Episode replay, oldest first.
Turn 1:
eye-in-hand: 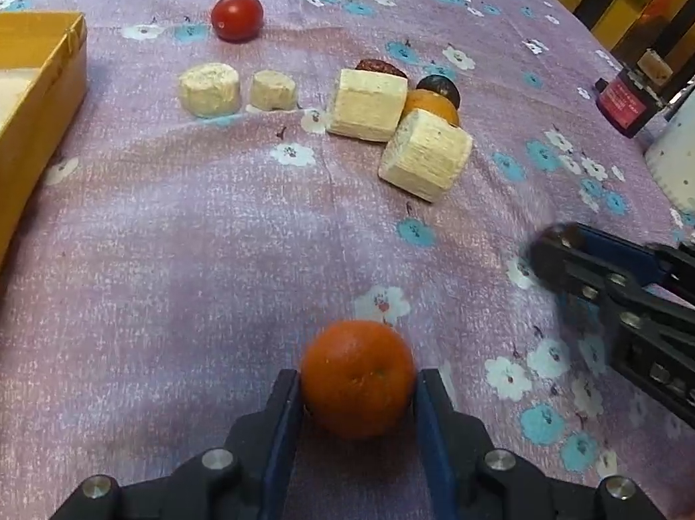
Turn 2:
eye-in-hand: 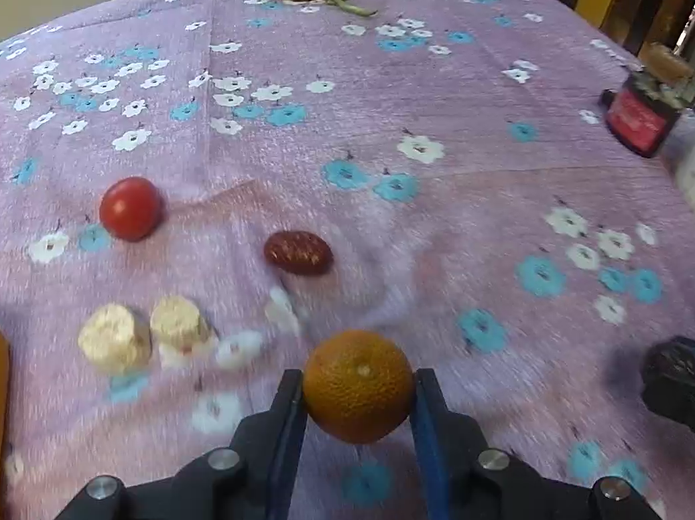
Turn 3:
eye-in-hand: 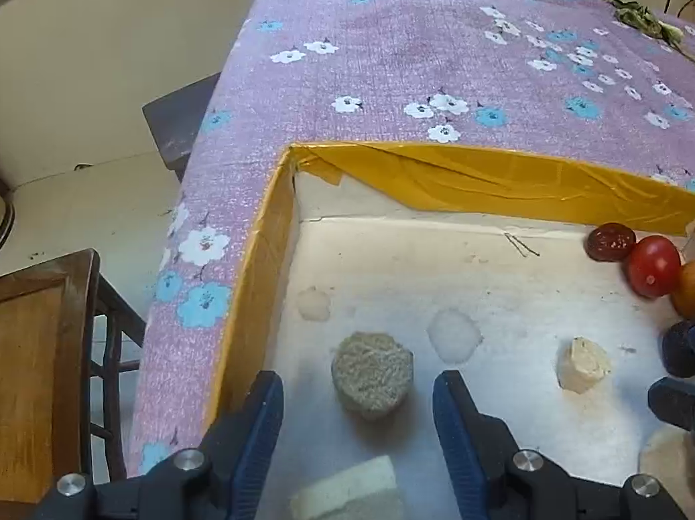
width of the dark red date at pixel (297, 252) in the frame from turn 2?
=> 0.020 m.
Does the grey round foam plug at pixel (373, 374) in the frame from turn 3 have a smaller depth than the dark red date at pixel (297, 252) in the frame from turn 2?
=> Yes.
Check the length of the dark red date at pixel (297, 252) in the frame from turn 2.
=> 0.030 m.
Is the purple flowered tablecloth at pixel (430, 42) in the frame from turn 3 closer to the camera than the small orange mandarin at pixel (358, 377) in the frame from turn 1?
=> No.
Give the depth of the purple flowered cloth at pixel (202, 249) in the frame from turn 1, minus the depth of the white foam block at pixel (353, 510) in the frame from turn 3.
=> 0.042 m.
